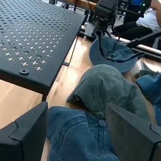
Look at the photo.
Report fingertip-to-blue cap at (77, 146) range. Use millimetres. Format: JSON
Answer: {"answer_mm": 136}
